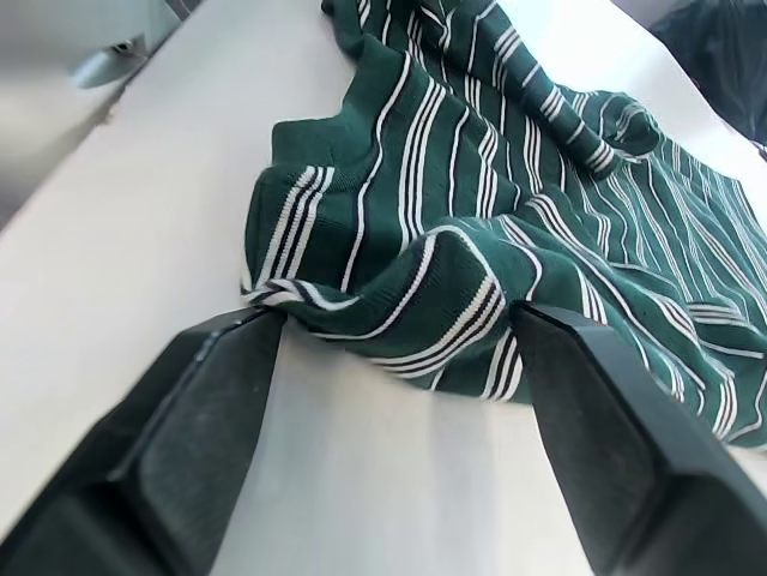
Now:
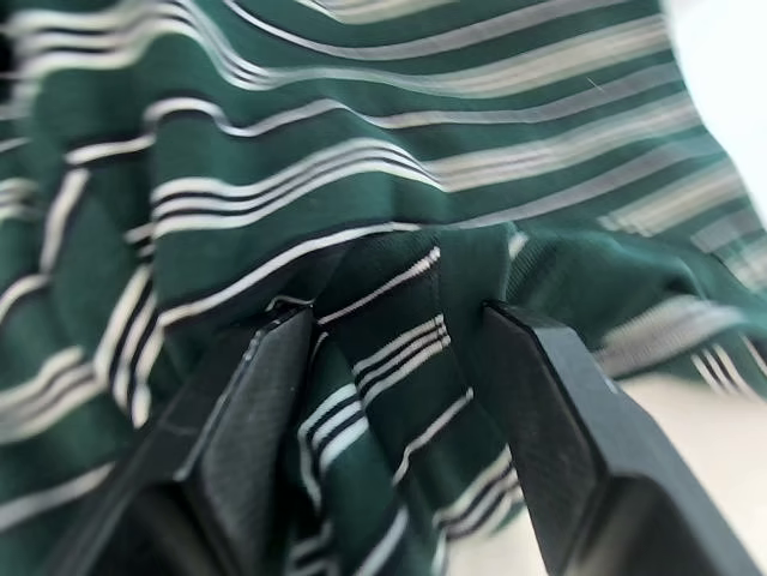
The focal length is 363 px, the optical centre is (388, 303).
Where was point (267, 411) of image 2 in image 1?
on the gripper
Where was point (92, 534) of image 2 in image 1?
on the gripper
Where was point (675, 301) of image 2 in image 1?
out of view
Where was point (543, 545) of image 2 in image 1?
on the gripper
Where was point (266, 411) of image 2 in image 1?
on the gripper
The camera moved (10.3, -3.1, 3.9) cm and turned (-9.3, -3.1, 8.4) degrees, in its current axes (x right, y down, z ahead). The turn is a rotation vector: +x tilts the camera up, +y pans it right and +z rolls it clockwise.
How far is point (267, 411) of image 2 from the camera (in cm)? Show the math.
Same point in image 1: it moves with the camera, so can't triangulate
Estimated depth ~ 7.0 cm
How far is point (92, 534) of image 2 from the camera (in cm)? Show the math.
Same point in image 1: it moves with the camera, so can't triangulate
Estimated depth ~ 4.6 cm
